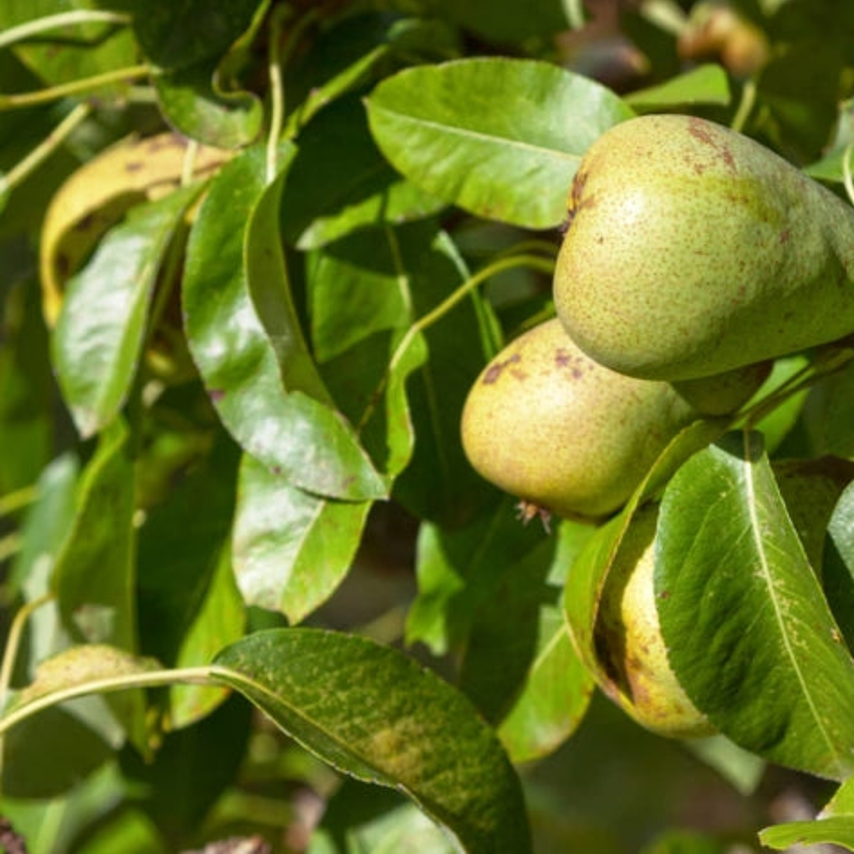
In terms of depth, which comes first from the camera: the leaf @ (261, 341) or the green pear @ (706, 254)? Reply in plain English. Answer: The closer one is the green pear.
dist the leaf @ (261, 341) to the green pear @ (706, 254)? A rough figure will do. Reply in plain English. Answer: It comes to 0.15 metres.
